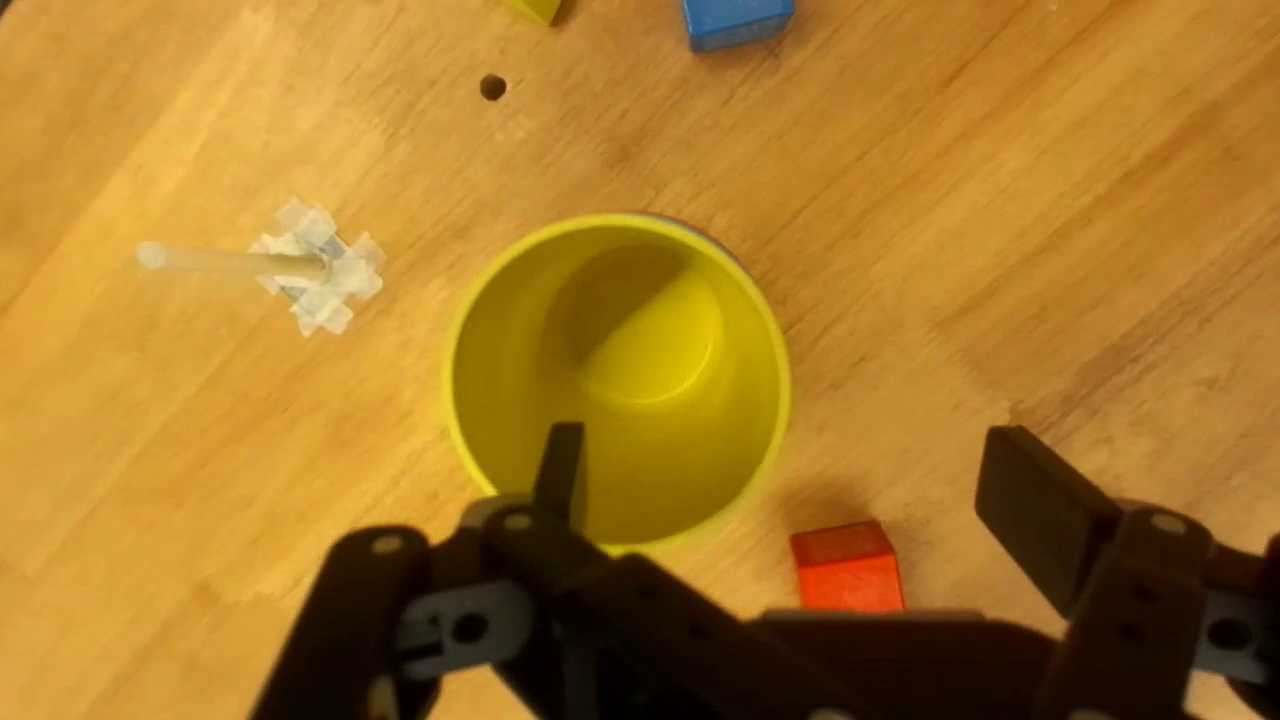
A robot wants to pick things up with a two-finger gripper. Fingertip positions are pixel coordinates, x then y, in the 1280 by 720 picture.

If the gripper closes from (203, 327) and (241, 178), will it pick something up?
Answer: Yes

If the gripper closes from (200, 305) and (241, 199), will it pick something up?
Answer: Yes

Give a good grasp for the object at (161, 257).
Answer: [[159, 235], [269, 298]]

